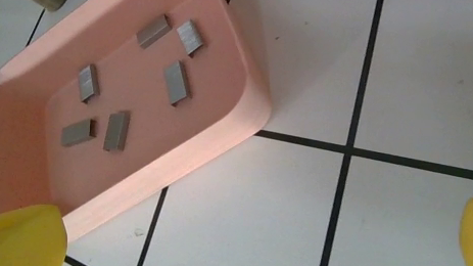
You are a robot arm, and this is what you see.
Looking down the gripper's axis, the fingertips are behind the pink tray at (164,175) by 9.9 centimetres.
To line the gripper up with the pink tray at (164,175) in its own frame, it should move 4.8 centimetres left and 7.0 centimetres down.
